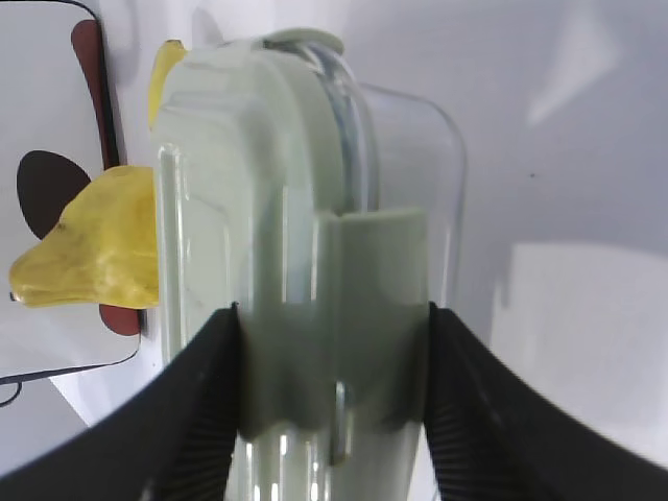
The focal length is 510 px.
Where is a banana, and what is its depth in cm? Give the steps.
Location: (98, 256)
Edge pixels: (84, 189), (84, 302)
Apparent span = 302 - 189 = 113 px
Physical span: about 5.5 cm
Depth = focal length * physical span / apparent span = 510 * 5.5 / 113 = 24.8 cm
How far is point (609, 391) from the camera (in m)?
0.133
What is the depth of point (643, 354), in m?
0.125
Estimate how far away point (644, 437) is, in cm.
12.8
